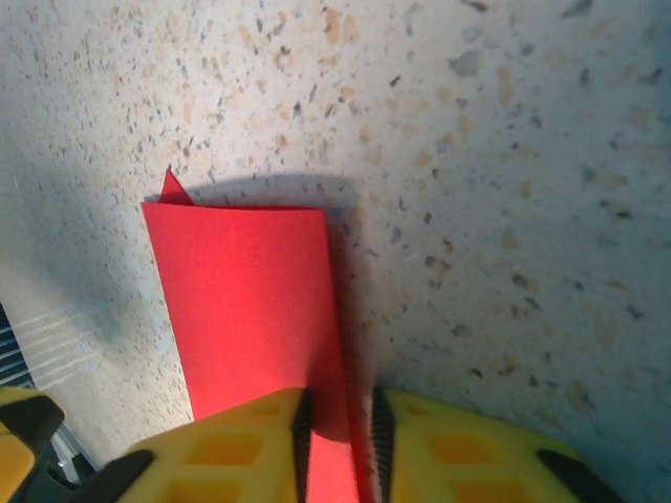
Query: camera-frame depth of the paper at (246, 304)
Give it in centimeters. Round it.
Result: 11 cm.
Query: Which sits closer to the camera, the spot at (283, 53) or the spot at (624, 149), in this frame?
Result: The spot at (624, 149).
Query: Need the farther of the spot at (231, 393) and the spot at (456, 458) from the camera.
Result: The spot at (231, 393).
